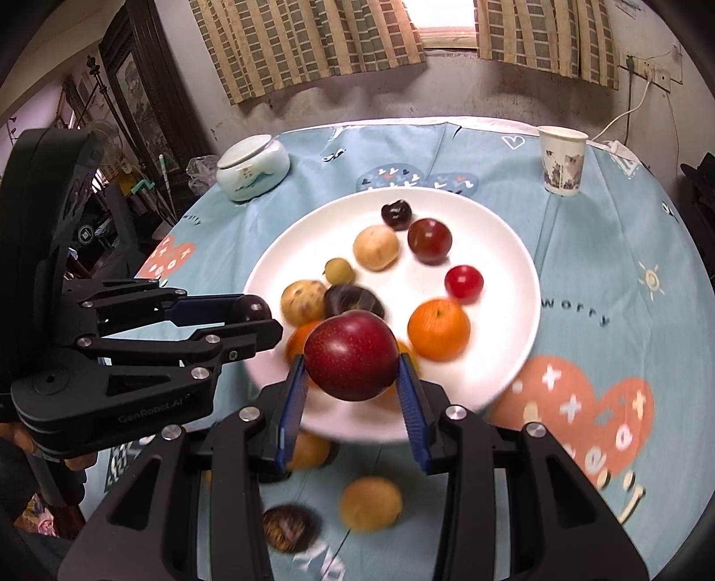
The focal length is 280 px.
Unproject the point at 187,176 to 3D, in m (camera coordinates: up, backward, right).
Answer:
(0.664, -1.263, -0.958)

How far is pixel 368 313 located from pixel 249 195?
0.398 metres

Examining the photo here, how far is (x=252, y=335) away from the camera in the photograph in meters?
0.136

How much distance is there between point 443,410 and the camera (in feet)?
0.244

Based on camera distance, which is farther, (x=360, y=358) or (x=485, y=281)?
(x=485, y=281)

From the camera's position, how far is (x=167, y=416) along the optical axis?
0.228 ft

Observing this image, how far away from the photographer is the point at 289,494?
6.22 inches

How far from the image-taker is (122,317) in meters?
0.111

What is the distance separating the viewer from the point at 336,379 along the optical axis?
98 millimetres

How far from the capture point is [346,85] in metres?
0.846

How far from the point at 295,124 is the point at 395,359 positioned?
1274mm

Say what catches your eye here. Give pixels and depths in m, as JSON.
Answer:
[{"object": "yellow fruit", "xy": [371, 503], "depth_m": 0.122}, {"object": "red plum", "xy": [353, 355], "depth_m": 0.098}]

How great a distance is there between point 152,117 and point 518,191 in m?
1.725

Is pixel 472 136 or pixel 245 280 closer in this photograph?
pixel 245 280

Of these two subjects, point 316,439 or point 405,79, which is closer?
point 316,439

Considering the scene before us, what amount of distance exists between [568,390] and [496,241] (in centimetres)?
14.3

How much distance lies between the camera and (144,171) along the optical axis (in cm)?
137.5

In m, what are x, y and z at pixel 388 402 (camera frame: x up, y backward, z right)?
(-0.075, -0.176, 0.023)
